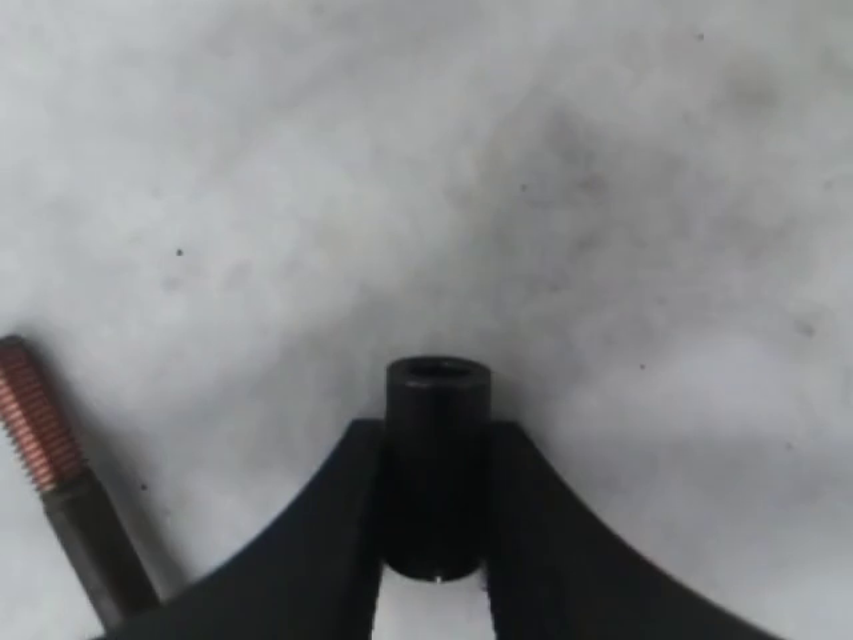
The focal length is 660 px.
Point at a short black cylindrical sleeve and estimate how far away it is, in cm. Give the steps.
Location: (437, 470)
Opposite edges: (428, 580), (438, 356)
Span in pixels = sqrt((438 - 428)^2 + (580 - 356)^2) = 224 px
Real span ≈ 3.6 cm
Distance from the camera = focal length * real span / span in pixels = 660 * 3.6 / 224 = 10.6 cm
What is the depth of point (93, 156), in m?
0.12
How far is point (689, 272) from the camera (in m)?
0.12
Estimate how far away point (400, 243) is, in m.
0.12
